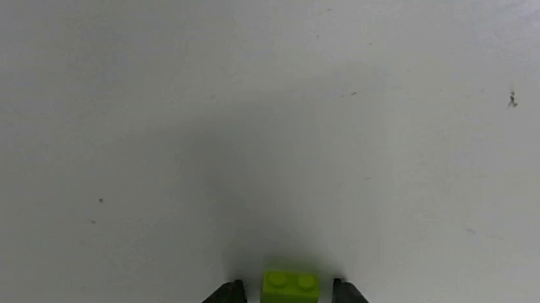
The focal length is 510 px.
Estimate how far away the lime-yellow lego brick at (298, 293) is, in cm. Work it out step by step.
True span ≈ 1.6 cm
Edges: (262, 290), (319, 296)
Apparent span = √((319 - 262)² + (296 - 290)²) = 57 px
Depth = focal length · true span / apparent span = 510 · 1.6 / 57 = 14.3 cm
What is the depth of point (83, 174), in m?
0.121
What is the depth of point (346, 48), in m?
0.102
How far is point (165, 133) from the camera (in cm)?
11.4
